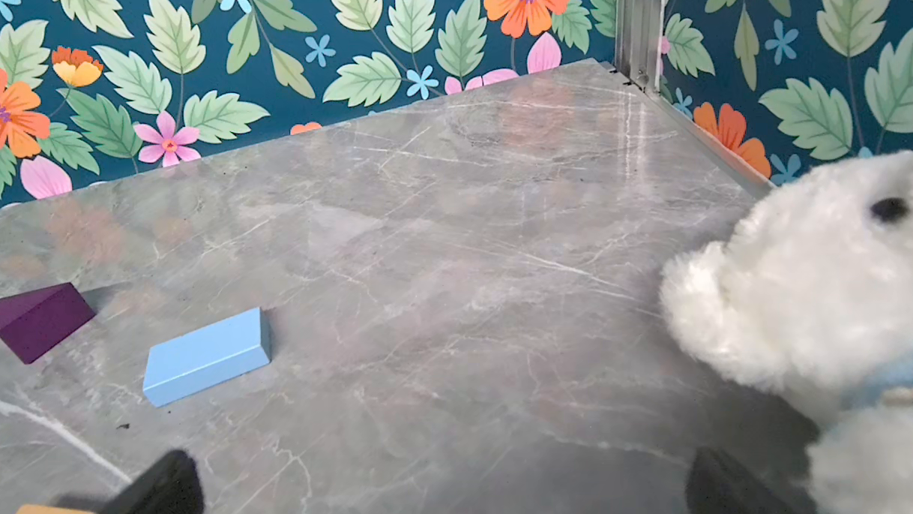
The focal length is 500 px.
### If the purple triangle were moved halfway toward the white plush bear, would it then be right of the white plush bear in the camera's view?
No.

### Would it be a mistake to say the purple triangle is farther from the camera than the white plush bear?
No.

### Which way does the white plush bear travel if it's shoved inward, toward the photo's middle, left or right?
Left.

